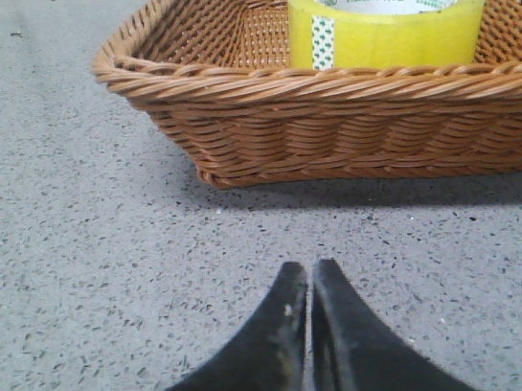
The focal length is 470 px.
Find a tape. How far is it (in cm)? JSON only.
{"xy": [386, 25], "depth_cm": 23.3}
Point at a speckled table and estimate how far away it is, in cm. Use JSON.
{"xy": [116, 287], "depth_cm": 18.2}
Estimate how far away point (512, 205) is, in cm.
22.1
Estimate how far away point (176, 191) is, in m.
0.234
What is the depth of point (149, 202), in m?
0.226
